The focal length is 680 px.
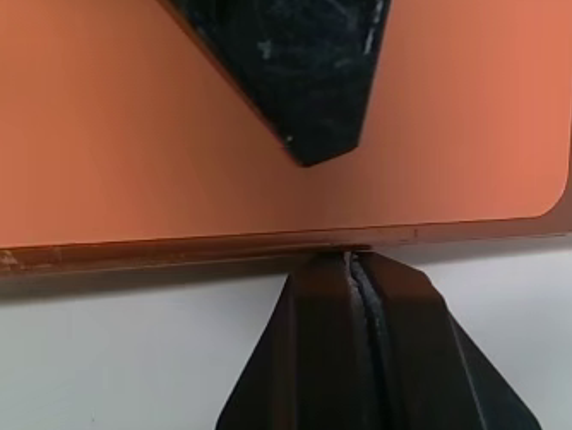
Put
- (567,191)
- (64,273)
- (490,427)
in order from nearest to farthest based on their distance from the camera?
1. (490,427)
2. (64,273)
3. (567,191)

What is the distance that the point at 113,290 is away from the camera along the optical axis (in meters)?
0.088

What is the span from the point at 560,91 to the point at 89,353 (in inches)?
3.60

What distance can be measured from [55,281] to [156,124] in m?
0.024

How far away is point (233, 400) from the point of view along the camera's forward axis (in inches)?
2.72

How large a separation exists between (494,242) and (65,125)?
8.1 centimetres

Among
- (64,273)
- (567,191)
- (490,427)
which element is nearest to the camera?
(490,427)

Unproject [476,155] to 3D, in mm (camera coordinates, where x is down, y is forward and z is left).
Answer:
(-10, 110, -31)

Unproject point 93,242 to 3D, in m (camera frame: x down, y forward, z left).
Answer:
(0.003, 0.082, 0.023)

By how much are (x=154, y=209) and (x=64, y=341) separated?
2.0 cm

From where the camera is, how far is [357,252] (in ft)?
0.298

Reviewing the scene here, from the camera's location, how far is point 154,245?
0.085 meters

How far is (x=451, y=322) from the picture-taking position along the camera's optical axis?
2.87 inches

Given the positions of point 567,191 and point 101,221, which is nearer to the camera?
point 101,221

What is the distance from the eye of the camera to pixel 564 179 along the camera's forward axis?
125mm

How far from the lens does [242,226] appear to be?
0.088 metres

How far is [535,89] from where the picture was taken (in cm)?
11.8

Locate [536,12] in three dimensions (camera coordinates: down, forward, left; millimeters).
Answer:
(-35, 117, -43)

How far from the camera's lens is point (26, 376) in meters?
0.082

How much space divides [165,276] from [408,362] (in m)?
0.037

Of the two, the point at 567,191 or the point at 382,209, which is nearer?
the point at 382,209

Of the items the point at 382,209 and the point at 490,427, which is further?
the point at 382,209
